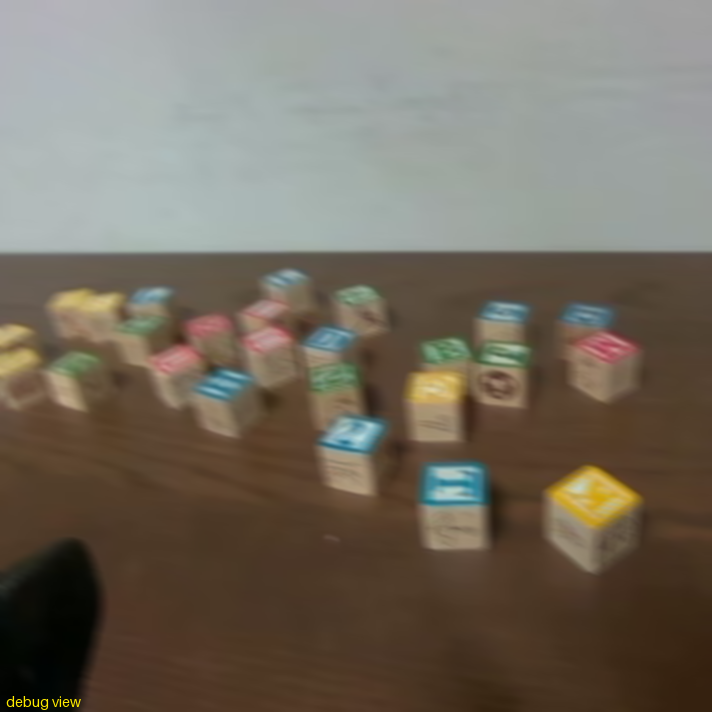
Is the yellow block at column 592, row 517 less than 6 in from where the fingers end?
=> No.
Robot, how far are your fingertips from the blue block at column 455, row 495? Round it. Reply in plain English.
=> Straight-line range from the fingertips to the blue block at column 455, row 495: 8 in.
